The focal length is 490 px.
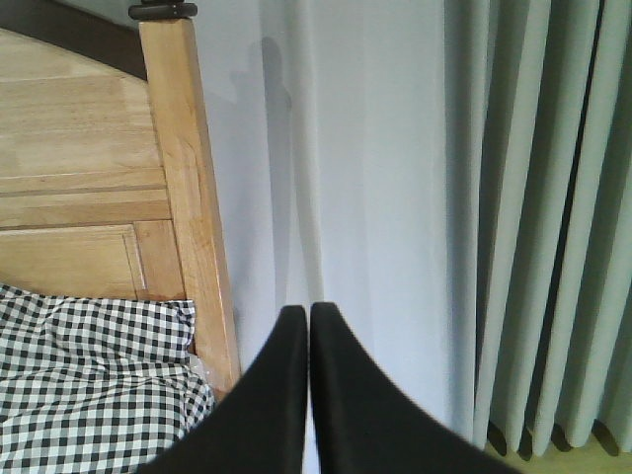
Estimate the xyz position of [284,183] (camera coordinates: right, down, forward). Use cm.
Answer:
(-3.8, -5.9, 87.4)

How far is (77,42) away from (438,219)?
622 millimetres

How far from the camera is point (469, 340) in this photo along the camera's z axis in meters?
1.04

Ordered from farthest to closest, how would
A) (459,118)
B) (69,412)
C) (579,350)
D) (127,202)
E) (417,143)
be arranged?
1. (579,350)
2. (459,118)
3. (417,143)
4. (127,202)
5. (69,412)

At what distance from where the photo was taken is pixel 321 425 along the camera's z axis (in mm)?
97

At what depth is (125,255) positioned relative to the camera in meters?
0.80

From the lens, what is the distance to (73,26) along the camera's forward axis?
2.221 ft

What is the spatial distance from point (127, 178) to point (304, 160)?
0.903 ft

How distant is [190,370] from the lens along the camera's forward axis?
2.578 ft

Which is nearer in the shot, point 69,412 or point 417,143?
point 69,412

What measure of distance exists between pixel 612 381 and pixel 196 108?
44.36 inches

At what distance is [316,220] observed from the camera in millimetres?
810

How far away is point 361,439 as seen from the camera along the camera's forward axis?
0.215ft

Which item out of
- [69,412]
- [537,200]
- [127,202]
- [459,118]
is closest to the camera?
[69,412]

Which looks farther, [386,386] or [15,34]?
[15,34]

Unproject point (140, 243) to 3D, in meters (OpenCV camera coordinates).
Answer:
(-0.265, 0.044, 0.787)

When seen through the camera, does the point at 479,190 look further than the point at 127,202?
Yes

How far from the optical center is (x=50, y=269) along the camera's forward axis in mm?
806

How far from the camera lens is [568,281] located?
983 mm

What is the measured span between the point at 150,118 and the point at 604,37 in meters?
0.74

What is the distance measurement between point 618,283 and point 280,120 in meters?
0.76

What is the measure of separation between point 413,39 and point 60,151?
0.57 metres

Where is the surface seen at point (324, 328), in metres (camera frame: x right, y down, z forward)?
(0.004, 0.024, 0.103)
